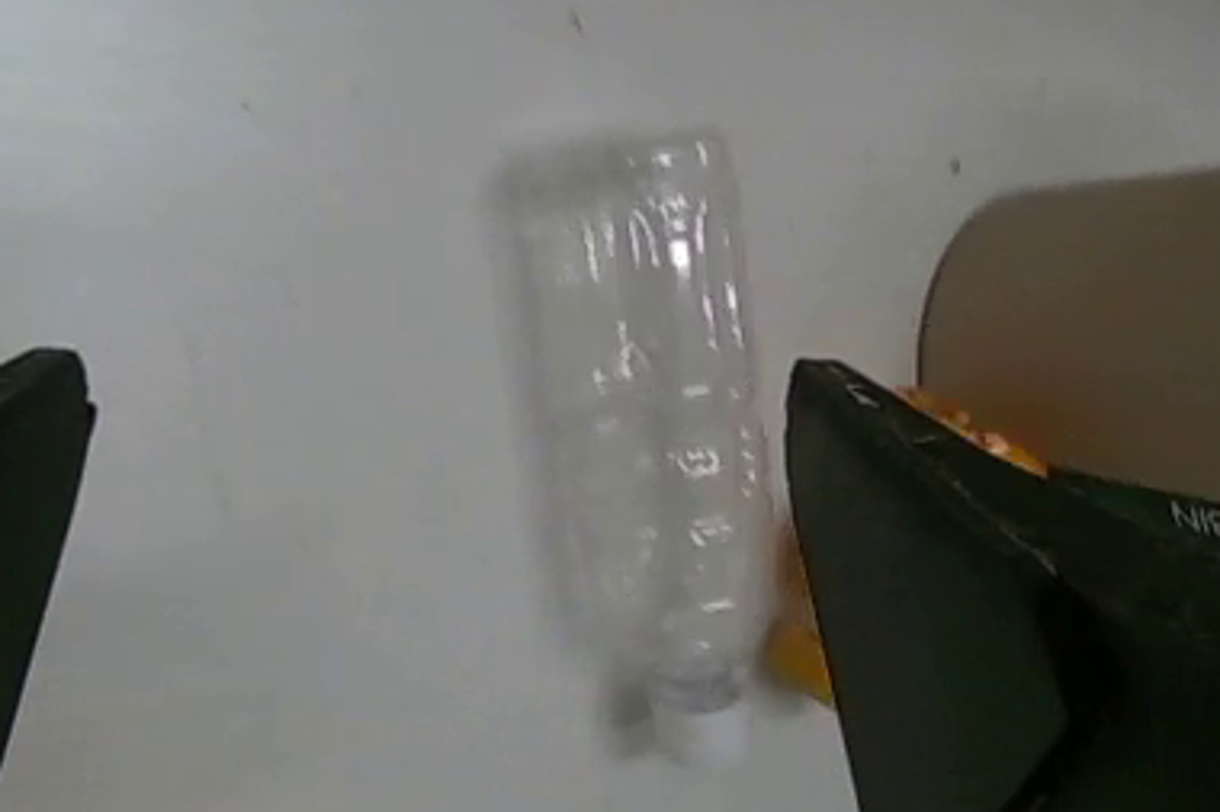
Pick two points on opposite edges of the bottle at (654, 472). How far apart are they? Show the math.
Real size ≈ 22.5 cm
Endpoints: (616, 139), (688, 758)
Size in the image = √((688 - 616)² + (758 - 139)²) = 623 px
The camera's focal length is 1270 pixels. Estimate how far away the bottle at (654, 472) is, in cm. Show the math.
Distance = focal length · real size / size in the image = 1270 · 22.5 / 623 = 45.9 cm
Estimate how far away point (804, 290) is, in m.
0.501
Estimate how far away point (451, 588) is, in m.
0.415
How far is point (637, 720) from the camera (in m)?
0.453
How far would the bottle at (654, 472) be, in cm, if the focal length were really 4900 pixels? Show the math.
Distance = focal length · real size / size in the image = 4900 · 22.5 / 623 = 177.0 cm
